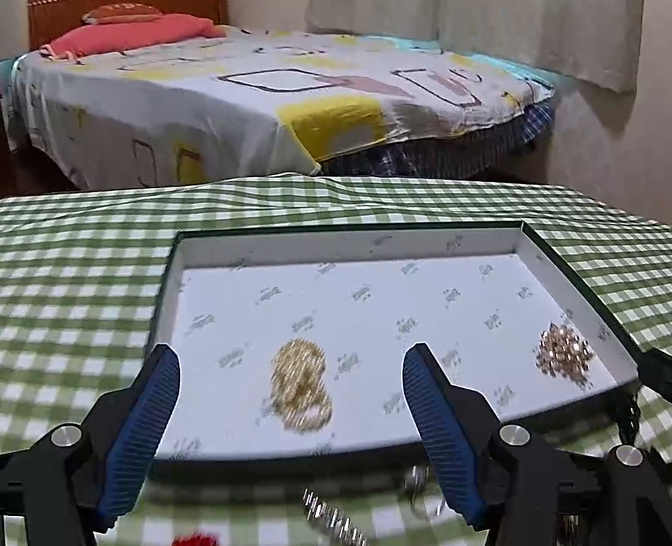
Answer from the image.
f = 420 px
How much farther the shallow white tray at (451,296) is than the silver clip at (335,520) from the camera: 6.4 in.
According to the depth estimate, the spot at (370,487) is 8.0 in from the camera.
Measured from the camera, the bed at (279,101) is 23.6 in away.
